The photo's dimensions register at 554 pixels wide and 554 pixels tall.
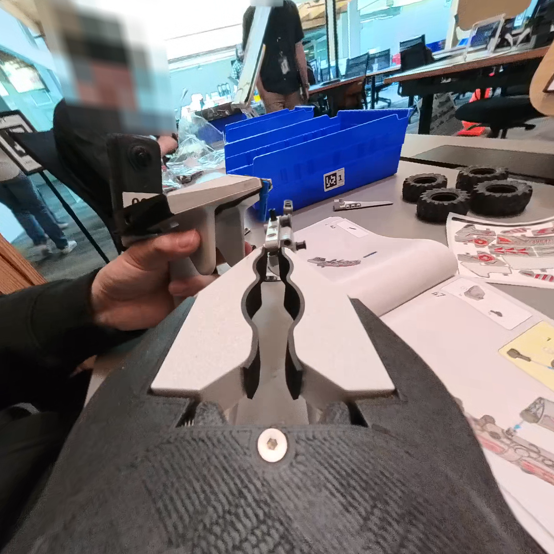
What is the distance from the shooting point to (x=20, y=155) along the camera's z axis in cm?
134.8

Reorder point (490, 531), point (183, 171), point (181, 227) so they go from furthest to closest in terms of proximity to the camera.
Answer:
point (183, 171) → point (181, 227) → point (490, 531)

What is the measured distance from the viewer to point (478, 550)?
40mm

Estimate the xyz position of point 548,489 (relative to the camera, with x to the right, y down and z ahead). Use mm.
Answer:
(126, 99, 121)

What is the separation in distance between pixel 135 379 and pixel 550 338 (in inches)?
9.79

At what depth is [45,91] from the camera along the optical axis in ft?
14.730

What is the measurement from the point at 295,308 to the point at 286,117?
2.735 ft

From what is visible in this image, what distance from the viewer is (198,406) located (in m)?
0.061

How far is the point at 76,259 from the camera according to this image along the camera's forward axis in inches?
94.79

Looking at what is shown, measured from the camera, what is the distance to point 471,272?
0.785ft

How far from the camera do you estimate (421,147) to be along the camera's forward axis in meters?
0.564

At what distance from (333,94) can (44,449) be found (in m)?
3.748

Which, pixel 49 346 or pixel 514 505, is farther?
pixel 49 346

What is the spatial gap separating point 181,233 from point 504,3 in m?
2.061

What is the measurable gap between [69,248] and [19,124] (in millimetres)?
1565

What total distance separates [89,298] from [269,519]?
22.8 centimetres

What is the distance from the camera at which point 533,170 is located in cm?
37.0

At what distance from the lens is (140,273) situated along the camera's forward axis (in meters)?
0.194

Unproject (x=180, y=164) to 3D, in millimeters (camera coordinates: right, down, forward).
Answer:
(-327, -380, 822)

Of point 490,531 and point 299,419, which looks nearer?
point 490,531

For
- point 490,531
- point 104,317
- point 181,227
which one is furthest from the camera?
point 104,317

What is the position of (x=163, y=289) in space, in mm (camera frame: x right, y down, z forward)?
(-101, 11, 218)

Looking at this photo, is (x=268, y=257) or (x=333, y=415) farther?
(x=268, y=257)
